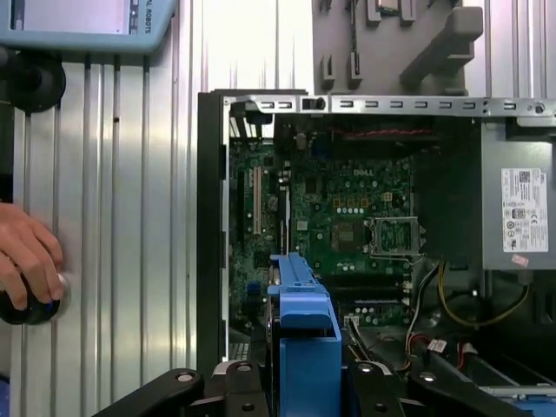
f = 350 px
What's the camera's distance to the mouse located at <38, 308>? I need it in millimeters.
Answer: 417 millimeters from the camera.
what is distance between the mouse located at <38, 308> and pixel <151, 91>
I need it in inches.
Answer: Looks like 12.3 inches.
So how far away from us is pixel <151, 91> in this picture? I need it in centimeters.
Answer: Estimated at 47.2 centimeters.
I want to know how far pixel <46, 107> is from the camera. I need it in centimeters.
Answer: Depth: 46.5 centimeters.
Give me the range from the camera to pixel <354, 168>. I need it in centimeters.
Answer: It's about 45.6 centimeters away.
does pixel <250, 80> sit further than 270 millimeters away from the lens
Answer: yes
